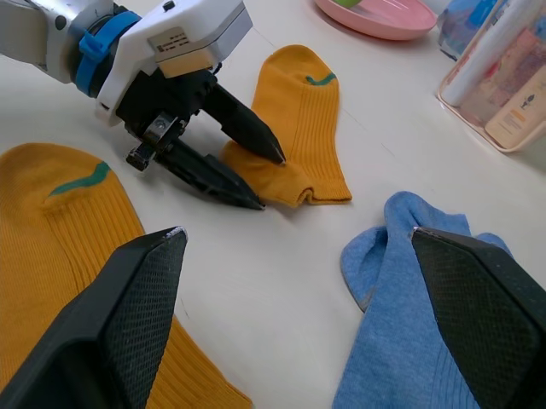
Of the two, pixel [516, 86] and pixel [358, 393], which is closest to the camera?
Pixel [358, 393].
Pixel [352, 95] further away than pixel [313, 31]? (Y/N)
N.
need distance pixel [358, 393] to pixel [450, 31]
(in centimeters)
50.8 cm.
Given pixel [14, 160] and pixel [450, 31], return the one closer to the camera.
Pixel [14, 160].
Determine the distance from pixel [313, 31] to pixel [464, 195]. (in centimeters)
27.9 cm.
How far do you reckon pixel [14, 160] is from pixel [352, 95] (centimeters)?
29.6 cm.
Depth to pixel [464, 195], please. (in centimeters)
28.6 cm.
